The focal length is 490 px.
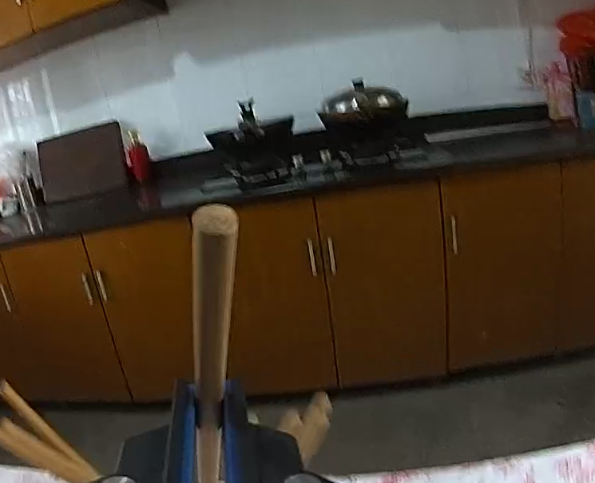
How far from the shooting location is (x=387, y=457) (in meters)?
1.28

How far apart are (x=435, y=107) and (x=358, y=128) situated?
18.58 inches

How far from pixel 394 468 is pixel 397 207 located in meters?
0.72

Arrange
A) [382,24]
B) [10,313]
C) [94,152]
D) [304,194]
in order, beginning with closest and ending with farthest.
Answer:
[304,194] < [10,313] < [382,24] < [94,152]

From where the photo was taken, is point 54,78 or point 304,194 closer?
point 304,194

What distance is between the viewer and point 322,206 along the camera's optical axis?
1.39 metres

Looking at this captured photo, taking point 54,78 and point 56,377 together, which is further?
point 54,78

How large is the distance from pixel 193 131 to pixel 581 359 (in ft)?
5.58

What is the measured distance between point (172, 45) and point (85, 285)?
99.3 centimetres

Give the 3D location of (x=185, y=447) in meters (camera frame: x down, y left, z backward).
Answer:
(0.039, 0.020, -0.086)

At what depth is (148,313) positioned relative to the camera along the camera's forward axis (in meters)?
1.51

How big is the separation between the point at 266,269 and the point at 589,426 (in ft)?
3.63

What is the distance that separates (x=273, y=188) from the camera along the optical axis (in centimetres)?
140.7

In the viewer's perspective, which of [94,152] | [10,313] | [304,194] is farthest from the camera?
[94,152]

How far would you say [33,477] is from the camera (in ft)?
1.62

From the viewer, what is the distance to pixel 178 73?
1.82 meters

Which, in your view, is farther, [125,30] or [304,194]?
[125,30]

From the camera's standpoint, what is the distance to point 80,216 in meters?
1.55

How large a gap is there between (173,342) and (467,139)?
1235 mm

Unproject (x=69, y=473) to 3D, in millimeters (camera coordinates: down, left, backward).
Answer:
(135, 128, -240)

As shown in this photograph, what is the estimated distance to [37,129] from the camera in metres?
1.91

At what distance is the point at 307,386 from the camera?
1572 mm

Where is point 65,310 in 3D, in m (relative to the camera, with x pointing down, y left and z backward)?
(0.231, 0.788, -1.529)
